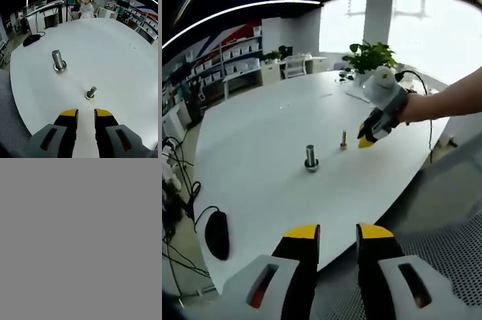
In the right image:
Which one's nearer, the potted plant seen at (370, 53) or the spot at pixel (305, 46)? the potted plant seen at (370, 53)
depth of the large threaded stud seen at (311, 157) 0.324 m
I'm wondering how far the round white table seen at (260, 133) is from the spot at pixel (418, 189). 0.532 m
